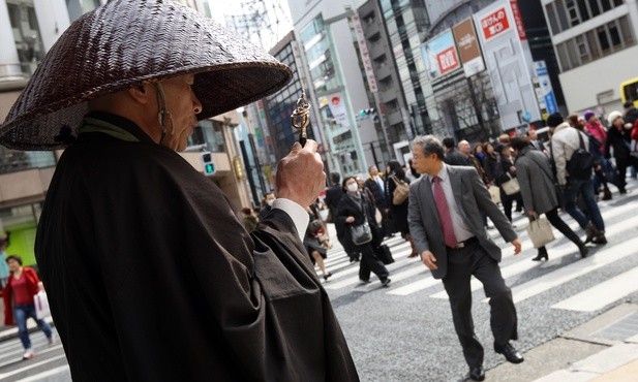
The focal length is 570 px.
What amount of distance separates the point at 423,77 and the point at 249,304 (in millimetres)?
61990

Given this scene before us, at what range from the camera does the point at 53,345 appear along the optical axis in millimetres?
10367

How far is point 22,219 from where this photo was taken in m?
19.4

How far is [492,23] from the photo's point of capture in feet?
158

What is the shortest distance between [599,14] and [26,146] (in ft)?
149

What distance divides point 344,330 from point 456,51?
51.1 metres

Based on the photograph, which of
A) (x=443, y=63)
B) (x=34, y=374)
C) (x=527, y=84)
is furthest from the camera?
(x=443, y=63)

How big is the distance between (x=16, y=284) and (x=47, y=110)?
969cm

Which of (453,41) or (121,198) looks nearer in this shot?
(121,198)

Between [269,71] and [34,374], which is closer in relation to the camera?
[269,71]

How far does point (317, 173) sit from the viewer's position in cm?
165

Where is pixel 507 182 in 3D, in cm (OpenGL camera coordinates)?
(362, 17, -1091)

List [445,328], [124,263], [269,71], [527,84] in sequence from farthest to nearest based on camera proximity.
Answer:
[527,84] → [445,328] → [269,71] → [124,263]

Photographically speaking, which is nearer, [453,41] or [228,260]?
[228,260]

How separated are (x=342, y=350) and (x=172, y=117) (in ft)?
2.49

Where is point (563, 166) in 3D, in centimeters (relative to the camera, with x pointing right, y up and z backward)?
(353, 35, -821)

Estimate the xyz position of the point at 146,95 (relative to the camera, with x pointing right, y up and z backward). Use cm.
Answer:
(-44, 25, -145)

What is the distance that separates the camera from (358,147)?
72.5 meters

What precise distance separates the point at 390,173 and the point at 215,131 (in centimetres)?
2117

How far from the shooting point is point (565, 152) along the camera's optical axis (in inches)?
323

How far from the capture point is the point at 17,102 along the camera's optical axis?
147cm

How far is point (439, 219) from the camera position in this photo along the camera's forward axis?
4477 millimetres

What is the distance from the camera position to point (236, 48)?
4.72 feet
